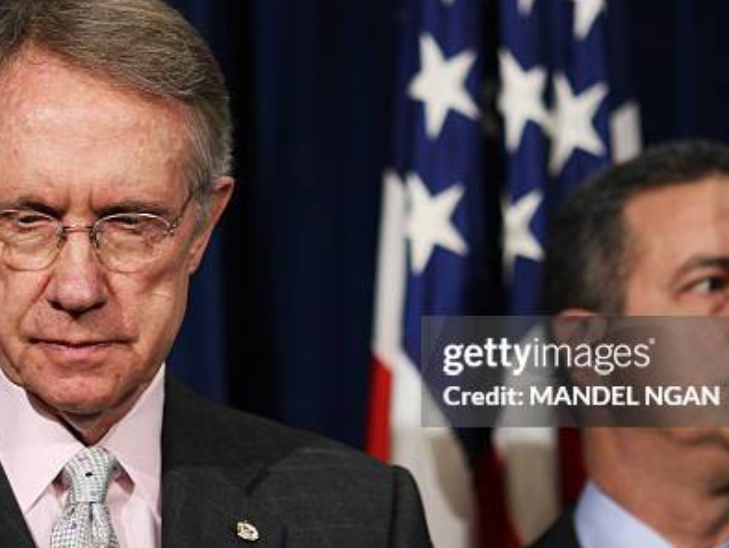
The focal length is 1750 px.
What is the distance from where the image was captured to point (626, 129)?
10.7ft

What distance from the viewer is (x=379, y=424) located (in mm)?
3042

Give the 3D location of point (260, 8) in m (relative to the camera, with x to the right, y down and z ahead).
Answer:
(-0.19, -0.49, 3.19)

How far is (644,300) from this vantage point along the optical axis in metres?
2.72

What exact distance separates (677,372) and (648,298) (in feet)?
0.59

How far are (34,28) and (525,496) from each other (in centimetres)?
150

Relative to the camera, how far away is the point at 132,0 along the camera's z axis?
6.26 ft

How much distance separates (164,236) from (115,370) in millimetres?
153

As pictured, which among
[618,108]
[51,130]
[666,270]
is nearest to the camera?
[51,130]

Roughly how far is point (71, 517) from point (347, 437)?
4.95 ft

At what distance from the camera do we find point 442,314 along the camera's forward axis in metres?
2.99

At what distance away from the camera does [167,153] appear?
6.12ft

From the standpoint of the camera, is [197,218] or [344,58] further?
[344,58]

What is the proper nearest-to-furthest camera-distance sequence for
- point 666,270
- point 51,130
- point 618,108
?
point 51,130 < point 666,270 < point 618,108

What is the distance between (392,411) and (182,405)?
3.18ft

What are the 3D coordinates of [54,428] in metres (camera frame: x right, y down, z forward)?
(-0.33, 0.17, 1.87)

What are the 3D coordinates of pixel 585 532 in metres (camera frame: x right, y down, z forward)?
(0.34, 0.40, 2.74)

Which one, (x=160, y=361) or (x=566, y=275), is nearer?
(x=160, y=361)

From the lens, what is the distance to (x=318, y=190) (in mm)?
3253

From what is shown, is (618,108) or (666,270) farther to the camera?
(618,108)

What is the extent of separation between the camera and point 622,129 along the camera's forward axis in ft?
10.6

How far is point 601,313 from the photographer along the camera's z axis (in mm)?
2762

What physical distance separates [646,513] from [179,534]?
1042 millimetres
